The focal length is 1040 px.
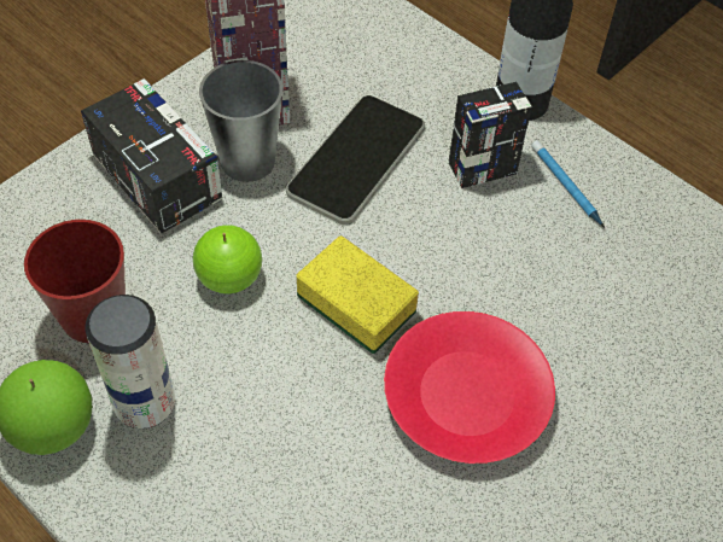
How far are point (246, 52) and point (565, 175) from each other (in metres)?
0.340

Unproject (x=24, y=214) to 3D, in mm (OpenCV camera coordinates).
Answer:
(-327, -55, 1017)

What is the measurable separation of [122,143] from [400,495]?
0.418m

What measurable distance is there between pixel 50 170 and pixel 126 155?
117 mm

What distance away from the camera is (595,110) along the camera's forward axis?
2190 millimetres

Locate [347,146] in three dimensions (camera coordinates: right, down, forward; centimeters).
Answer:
(-1.5, -12.7, 106.6)

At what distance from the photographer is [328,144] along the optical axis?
1.067 m

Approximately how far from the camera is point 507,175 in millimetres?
1057

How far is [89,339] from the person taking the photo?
31.02 inches

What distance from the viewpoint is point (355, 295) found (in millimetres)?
930

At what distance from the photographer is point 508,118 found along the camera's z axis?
3.222 feet

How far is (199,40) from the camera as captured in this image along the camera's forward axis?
2.279 m

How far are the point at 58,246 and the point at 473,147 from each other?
0.395 m

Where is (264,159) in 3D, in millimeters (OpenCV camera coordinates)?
(-95, -109, 1025)

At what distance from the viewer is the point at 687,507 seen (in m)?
0.862

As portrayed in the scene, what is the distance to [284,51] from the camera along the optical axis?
3.304 ft
